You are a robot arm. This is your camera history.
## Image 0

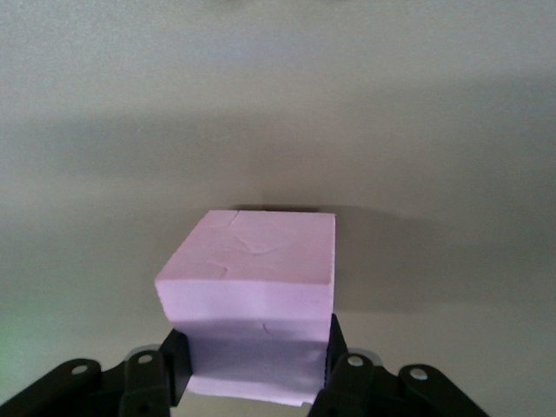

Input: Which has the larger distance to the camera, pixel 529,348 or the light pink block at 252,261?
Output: pixel 529,348
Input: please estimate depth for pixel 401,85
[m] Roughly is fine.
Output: 0.15
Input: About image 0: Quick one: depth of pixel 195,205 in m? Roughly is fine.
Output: 0.18
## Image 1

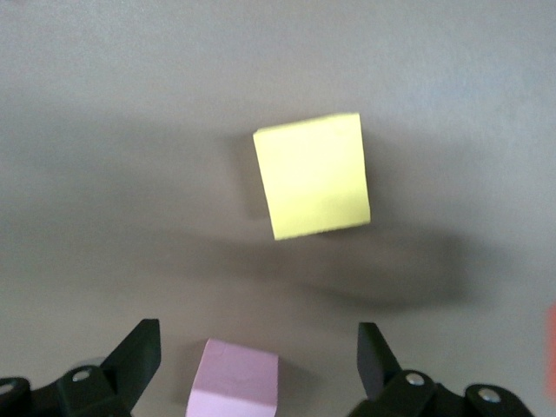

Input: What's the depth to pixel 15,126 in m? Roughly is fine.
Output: 0.24
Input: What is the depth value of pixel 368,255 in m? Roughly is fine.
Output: 0.27
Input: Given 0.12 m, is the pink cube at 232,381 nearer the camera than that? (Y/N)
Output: N
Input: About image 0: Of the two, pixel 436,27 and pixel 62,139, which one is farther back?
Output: pixel 62,139
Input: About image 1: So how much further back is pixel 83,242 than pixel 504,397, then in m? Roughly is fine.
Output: 0.17
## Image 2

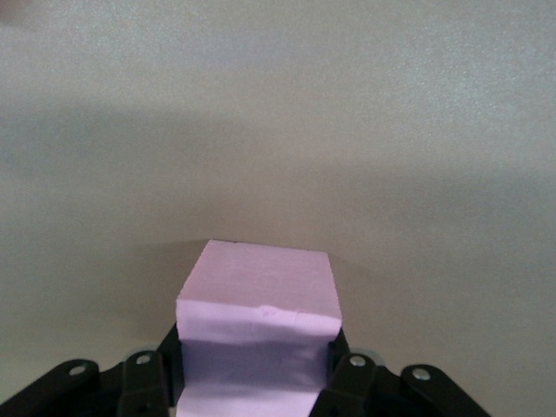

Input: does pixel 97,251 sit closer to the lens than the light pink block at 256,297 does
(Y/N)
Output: N
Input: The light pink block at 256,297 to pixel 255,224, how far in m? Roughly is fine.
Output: 0.05
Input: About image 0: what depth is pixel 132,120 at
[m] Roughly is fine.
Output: 0.17
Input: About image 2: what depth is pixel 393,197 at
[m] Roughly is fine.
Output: 0.17
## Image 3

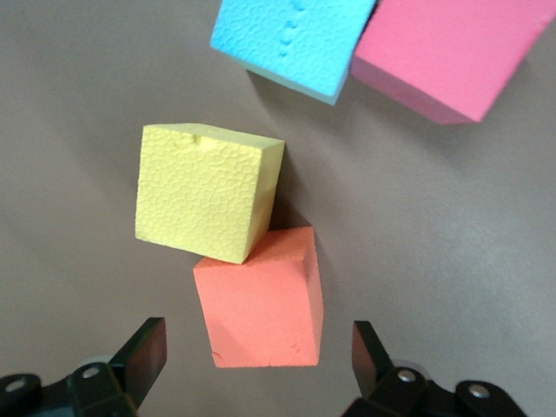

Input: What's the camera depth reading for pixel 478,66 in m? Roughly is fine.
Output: 0.13
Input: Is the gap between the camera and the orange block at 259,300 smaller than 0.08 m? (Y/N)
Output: N
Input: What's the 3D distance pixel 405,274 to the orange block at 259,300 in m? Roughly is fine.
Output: 0.10
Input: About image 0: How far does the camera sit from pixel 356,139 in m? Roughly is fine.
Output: 0.16
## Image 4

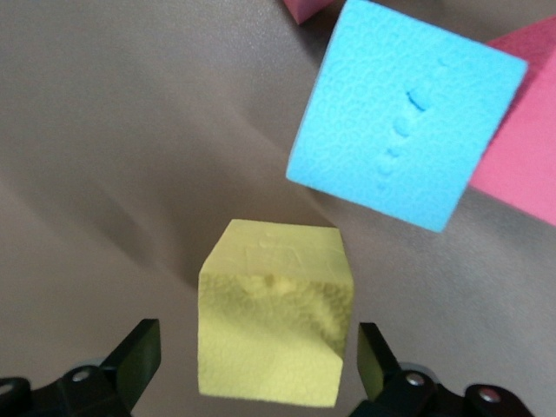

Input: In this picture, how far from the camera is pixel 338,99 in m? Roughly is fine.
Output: 0.11
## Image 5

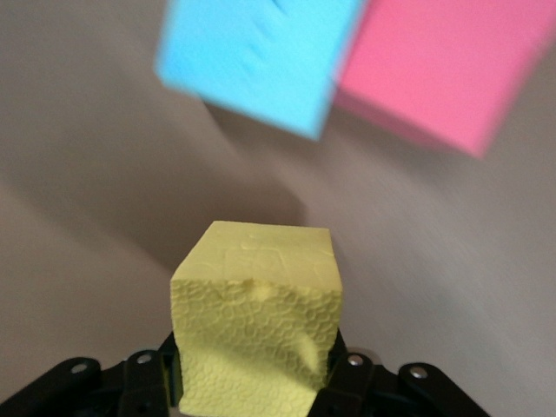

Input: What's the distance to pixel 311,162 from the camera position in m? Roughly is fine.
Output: 0.18
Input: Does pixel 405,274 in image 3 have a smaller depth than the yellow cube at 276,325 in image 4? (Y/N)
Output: N
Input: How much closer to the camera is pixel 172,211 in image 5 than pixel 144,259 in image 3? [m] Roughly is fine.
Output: 0.06
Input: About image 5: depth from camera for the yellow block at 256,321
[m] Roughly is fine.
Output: 0.12
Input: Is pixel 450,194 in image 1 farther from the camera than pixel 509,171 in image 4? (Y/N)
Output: Y
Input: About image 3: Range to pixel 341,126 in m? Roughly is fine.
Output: 0.20
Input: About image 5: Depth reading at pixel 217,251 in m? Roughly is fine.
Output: 0.14
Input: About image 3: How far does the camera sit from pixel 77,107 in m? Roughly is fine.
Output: 0.23
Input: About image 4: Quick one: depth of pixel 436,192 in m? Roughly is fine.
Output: 0.11
